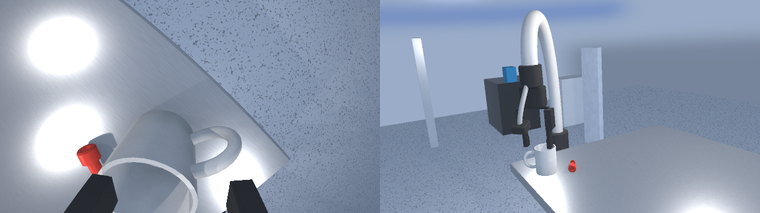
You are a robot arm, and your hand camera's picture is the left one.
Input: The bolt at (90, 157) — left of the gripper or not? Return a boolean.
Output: true
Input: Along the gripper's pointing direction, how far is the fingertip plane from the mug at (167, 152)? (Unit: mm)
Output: About 16 millimeters, forward only.
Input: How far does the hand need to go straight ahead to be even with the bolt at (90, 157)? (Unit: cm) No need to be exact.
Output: The bolt at (90, 157): 6 centimeters.
